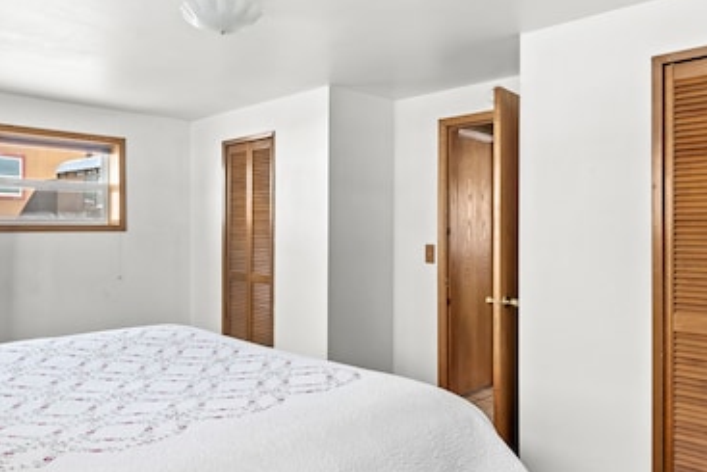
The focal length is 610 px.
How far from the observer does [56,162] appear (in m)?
4.85

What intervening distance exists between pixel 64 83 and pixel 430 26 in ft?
8.56

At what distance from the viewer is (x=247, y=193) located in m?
5.07

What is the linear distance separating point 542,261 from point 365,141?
1932 millimetres

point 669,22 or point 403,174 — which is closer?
point 669,22

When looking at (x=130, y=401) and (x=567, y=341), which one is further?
(x=567, y=341)

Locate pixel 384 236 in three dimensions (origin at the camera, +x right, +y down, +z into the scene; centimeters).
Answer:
(23, 0, 487)

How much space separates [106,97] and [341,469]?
3.85 meters

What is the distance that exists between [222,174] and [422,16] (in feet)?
9.18

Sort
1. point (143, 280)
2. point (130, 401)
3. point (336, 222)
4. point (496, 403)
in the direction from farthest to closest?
point (143, 280), point (336, 222), point (496, 403), point (130, 401)

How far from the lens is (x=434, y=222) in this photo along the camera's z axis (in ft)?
15.3

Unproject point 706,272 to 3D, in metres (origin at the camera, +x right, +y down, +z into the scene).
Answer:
(1.46, 0.15, 2.72)

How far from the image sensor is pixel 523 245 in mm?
3236

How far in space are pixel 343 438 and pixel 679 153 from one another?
198 cm

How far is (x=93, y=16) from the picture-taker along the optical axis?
279 centimetres

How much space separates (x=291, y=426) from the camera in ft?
5.62

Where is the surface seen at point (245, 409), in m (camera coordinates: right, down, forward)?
(-0.34, 0.53, 1.86)

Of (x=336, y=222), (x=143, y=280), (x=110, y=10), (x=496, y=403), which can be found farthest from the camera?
(x=143, y=280)

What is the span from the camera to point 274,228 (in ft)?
15.7

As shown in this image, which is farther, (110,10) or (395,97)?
(395,97)

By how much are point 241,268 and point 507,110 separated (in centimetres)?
271

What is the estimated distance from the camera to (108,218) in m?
5.10

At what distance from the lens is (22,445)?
4.88 feet
